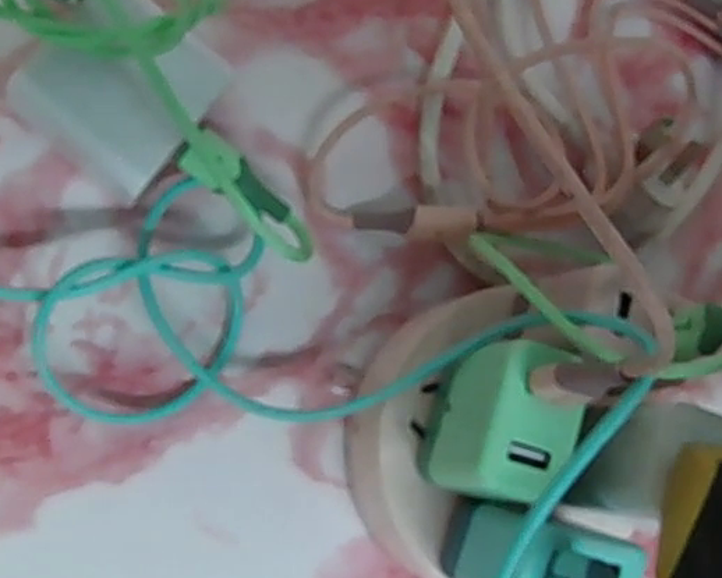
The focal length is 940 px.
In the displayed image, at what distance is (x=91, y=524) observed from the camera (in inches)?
10.48

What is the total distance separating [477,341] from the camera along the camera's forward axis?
263mm

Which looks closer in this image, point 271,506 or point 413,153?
point 271,506

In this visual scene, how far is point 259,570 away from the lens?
0.282 meters

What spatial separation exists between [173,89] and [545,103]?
5.44 inches

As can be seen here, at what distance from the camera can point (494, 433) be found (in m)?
0.234

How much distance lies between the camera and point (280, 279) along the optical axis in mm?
297

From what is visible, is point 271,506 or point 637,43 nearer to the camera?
point 271,506

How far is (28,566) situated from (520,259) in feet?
0.614

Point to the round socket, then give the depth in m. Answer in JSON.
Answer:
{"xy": [386, 366], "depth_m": 0.296}

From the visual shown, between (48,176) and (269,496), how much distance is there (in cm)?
11.9

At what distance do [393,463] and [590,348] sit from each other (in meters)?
0.073

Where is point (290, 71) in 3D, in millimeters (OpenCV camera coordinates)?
(-23, -72, 306)

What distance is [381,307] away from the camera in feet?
1.006

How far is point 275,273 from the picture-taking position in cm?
29.6

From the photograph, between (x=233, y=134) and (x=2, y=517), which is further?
(x=233, y=134)

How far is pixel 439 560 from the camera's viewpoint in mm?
276

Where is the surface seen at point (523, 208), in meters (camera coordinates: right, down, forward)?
(0.053, -0.026, 0.302)
